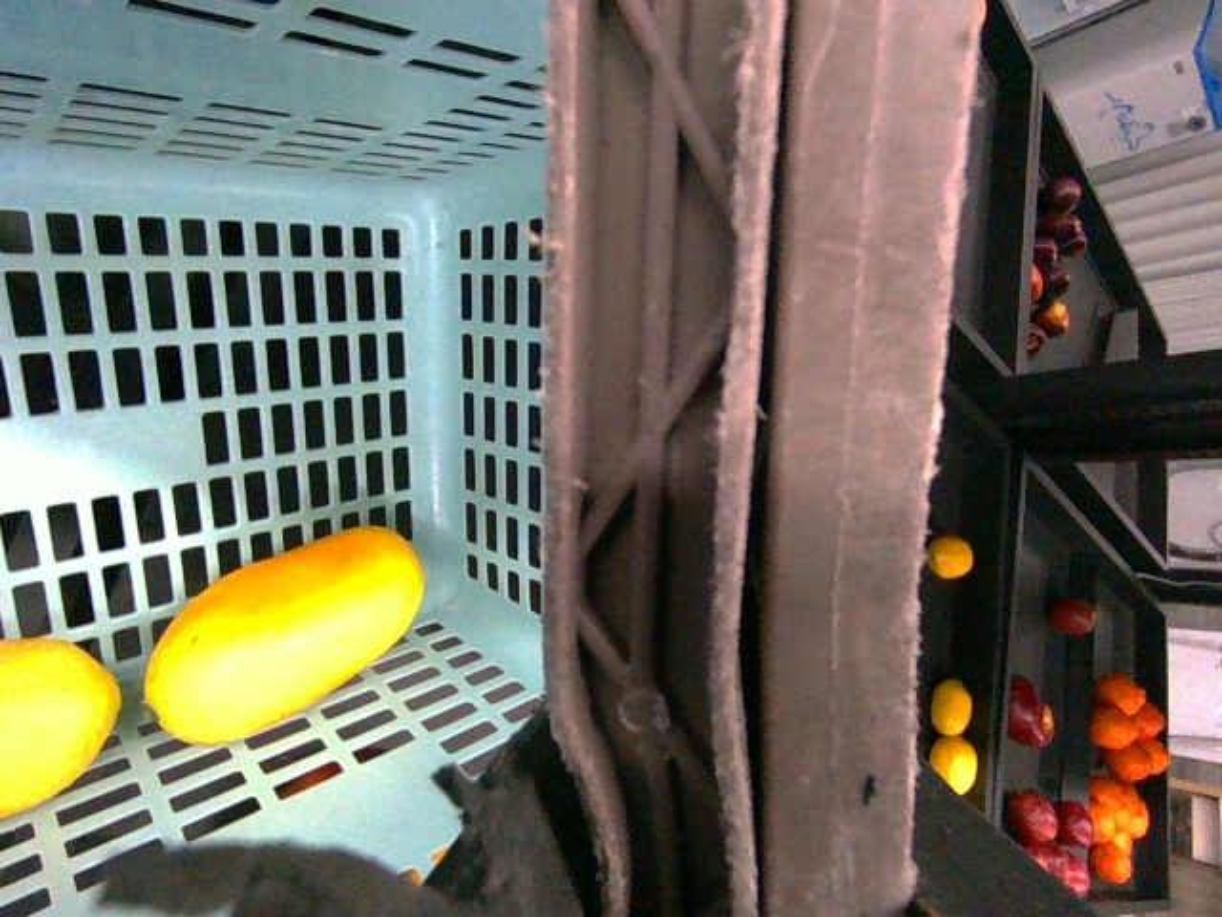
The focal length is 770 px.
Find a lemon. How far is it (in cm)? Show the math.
Position in the image: (42, 719)
Edges: (61, 640), (61, 791)
Size in the image = 791 − 640 = 151 px
True size ≈ 5.0 cm
Depth = focal length × true size ÷ size in the image = 770 × 5.0 ÷ 151 = 25.5 cm
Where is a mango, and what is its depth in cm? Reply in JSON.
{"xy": [287, 629], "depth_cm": 28.3}
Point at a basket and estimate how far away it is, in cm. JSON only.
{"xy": [230, 115], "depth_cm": 22.1}
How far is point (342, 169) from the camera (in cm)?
29.5
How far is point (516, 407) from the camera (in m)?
0.32
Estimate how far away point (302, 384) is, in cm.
31.6
